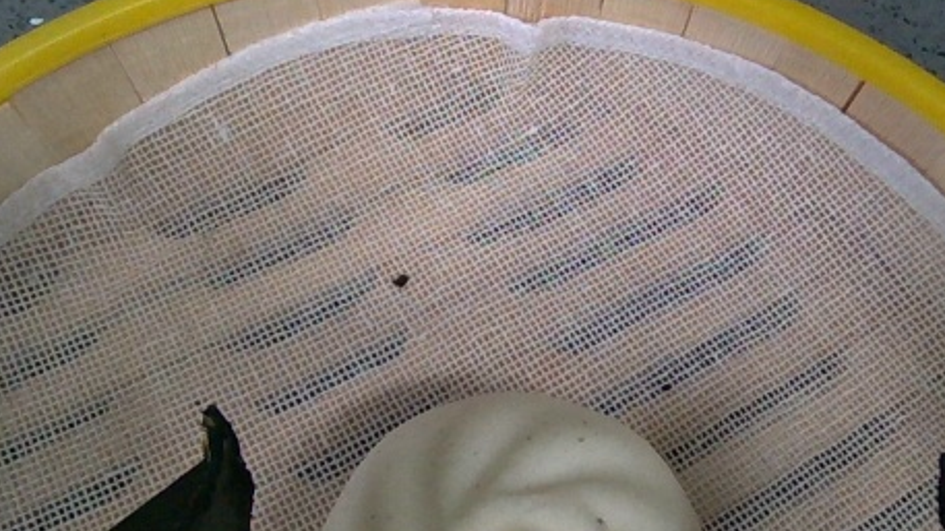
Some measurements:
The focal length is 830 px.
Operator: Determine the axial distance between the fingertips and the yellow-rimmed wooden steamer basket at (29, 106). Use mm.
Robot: Estimated 49 mm.
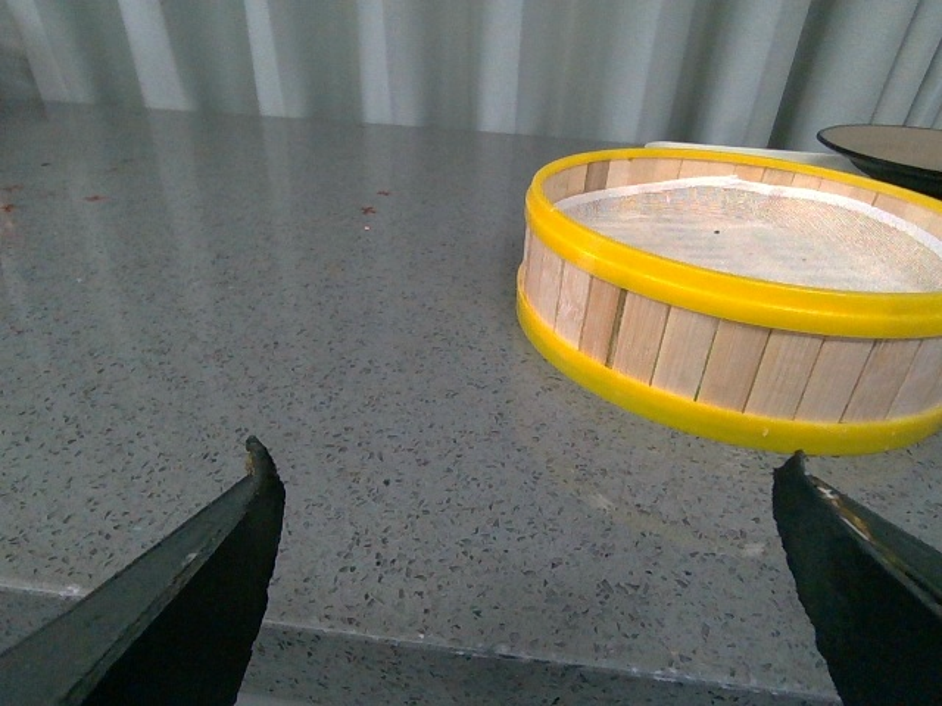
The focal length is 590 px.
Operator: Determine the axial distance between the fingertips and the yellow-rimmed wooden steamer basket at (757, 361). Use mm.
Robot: Estimated 105 mm.
